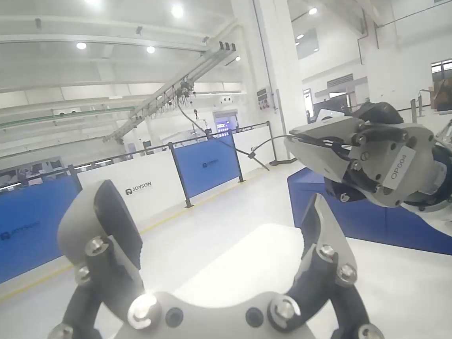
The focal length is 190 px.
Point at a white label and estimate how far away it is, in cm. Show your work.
Pixel: (398, 169)
Edge pixels: (389, 187), (409, 148)
Size in pixels = √((409 − 389)² + (187 − 148)²) = 44 px
True size ≈ 3.6 cm
Depth = focal length × true size / size in pixels = 190 × 3.6 / 44 = 15.5 cm
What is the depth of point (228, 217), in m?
2.641
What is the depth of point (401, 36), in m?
4.659
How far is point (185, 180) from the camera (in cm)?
337.0
